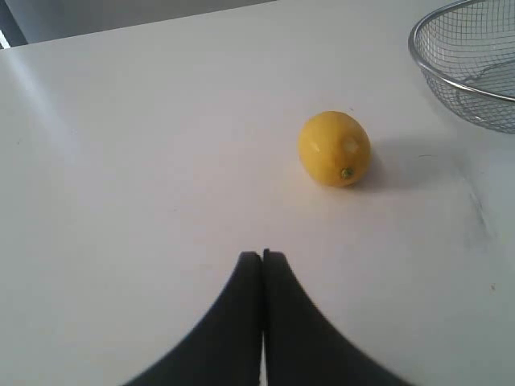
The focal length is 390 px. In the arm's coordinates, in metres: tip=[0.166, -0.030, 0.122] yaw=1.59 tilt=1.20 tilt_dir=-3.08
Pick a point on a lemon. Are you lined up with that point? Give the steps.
Lemon: at (335, 148)
Going straight down, the gripper lands: below the image
Gap right in the image ≈ 0.047 m
Gap up in the image ≈ 0.156 m
Image right, in the arm's axes = (cos(yaw), sin(yaw)) = (cos(1.59), sin(1.59)) = (-0.019, 1.000)
Image up, in the arm's axes = (-sin(yaw), cos(yaw)) = (-1.000, -0.019)
Move = gap right × image right + gap up × image up = 0.047 × (-0.019, 1.000) + 0.156 × (-1.000, -0.019) = (-0.157, 0.044) m
Goal = tip + move = (0.166, -0.030) + (-0.157, 0.044) = (0.009, 0.014) m
Length of the move = √((-0.157)² + 0.044²) = 0.163 m
Lined up (within 0.02 m)? 0.163 ≥ 0.02, so no
